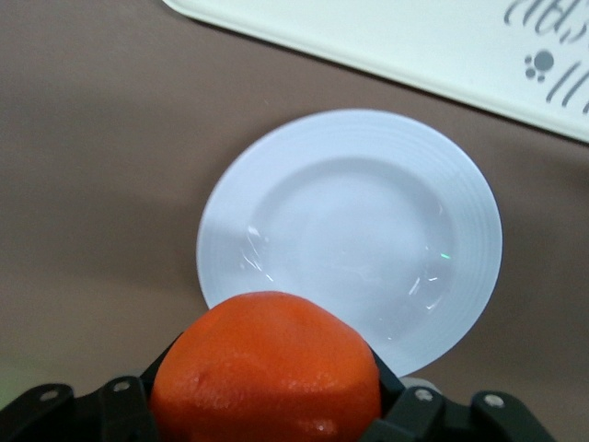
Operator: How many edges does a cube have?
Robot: Twelve edges
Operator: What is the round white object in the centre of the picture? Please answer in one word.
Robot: Plate
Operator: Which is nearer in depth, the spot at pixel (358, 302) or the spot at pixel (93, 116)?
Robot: The spot at pixel (93, 116).
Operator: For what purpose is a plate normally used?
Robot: A plate is normally used for serving or holding food.
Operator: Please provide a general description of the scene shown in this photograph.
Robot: A round, orange-coloured fruit is held between black gripper fingers at the bottom of the view. Beyond it, an empty white plate rests on a brownish surface, and part of a pale item with grey lettering and a paw print appears in the upper right corner.
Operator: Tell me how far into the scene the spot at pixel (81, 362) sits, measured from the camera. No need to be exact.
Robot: 33 centimetres.
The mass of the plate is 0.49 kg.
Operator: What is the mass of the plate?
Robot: The mass of the plate is 0.49 kg.
